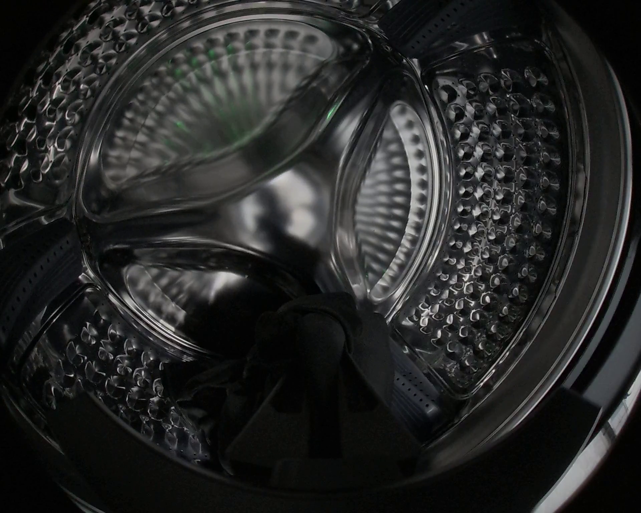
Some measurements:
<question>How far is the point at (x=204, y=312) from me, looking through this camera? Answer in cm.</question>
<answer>18.6</answer>
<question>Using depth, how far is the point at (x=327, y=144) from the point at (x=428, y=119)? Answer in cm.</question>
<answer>18.5</answer>
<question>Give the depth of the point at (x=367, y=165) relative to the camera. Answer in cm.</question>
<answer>16.3</answer>
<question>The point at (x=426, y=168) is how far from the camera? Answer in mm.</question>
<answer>242</answer>
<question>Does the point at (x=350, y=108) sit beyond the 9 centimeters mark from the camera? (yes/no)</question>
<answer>yes</answer>
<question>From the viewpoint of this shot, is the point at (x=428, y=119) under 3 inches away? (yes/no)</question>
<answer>no</answer>
